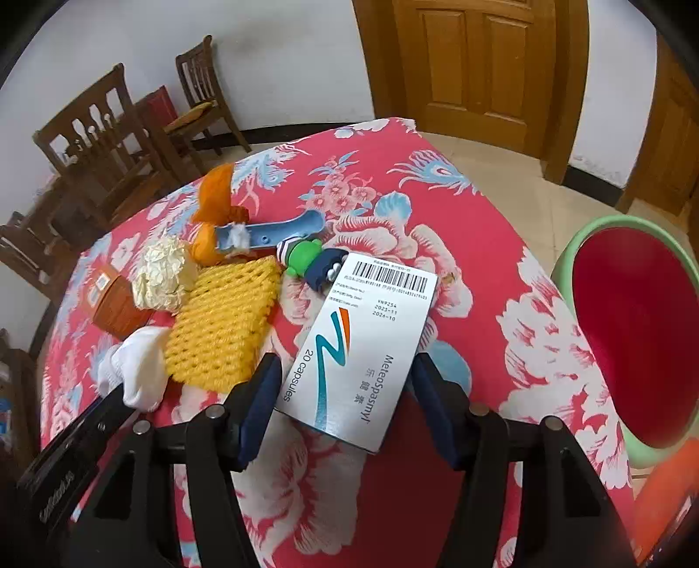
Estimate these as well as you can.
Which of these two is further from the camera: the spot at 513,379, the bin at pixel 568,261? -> The bin at pixel 568,261.
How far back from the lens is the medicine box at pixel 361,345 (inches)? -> 4.5 inches.
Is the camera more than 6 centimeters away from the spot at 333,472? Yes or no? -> Yes.
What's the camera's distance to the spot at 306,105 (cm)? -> 126.1 centimeters.
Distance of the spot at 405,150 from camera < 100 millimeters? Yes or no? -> No.
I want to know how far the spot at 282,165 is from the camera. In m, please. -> 0.263 meters.
